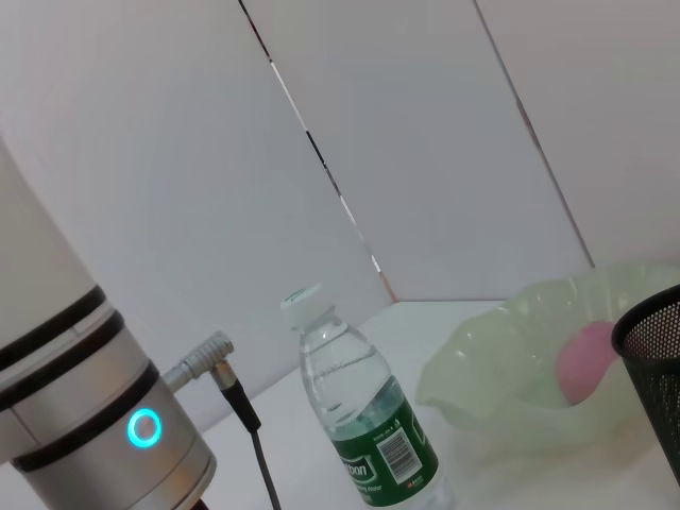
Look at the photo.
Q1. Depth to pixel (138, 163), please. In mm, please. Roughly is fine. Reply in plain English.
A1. Looks like 831 millimeters.

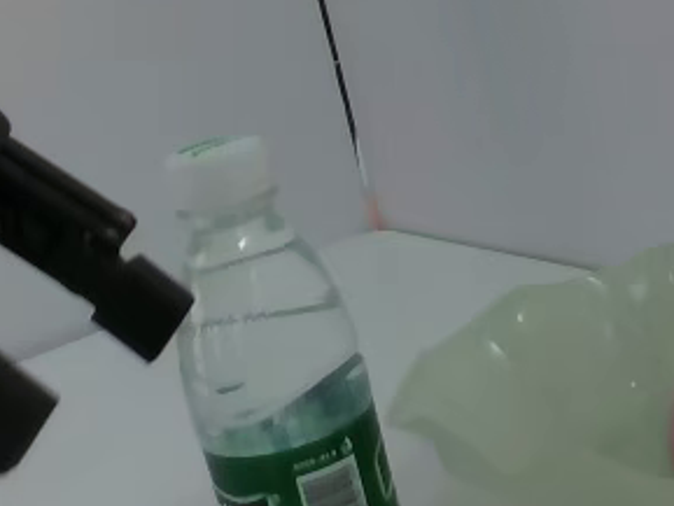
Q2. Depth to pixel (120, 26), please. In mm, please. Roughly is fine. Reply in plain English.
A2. Looks like 912 millimeters.

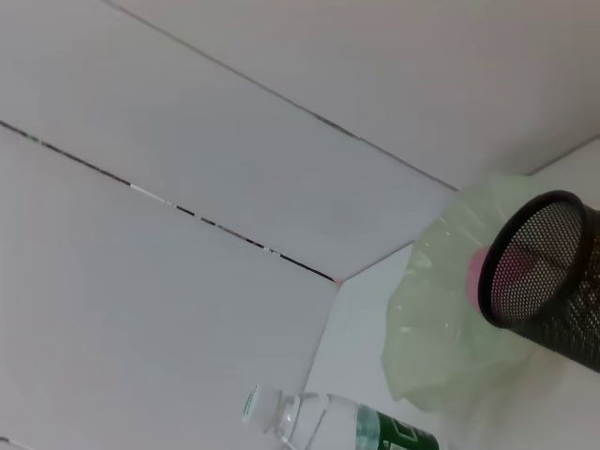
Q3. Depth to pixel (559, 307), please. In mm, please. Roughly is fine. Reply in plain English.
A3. Looks like 280 millimeters.

